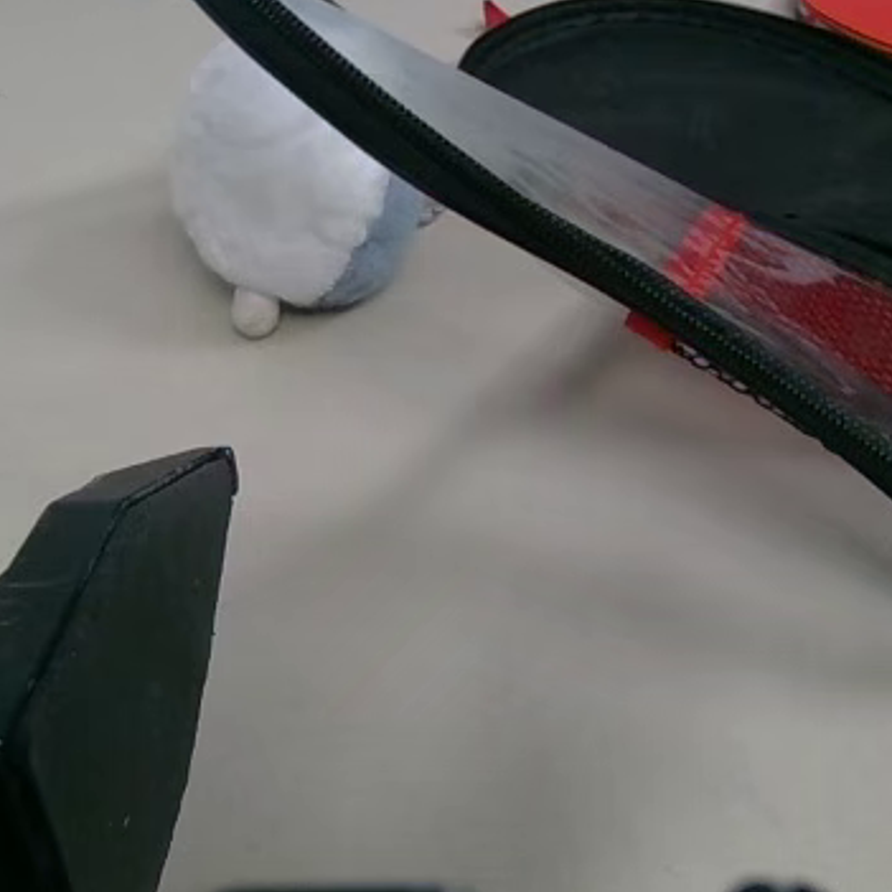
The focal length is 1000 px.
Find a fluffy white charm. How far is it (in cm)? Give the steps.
Location: (290, 214)
Edges: (179, 141), (371, 297)
Apparent span = sqrt((371 - 179)**2 + (297 - 141)**2) = 247 px
Actual span ~ 5.4 cm
Depth = focal length * actual span / apparent span = 1000 * 5.4 / 247 = 21.9 cm
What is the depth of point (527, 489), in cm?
20.7
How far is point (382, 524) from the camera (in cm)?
19.9
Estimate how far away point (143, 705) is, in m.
0.076
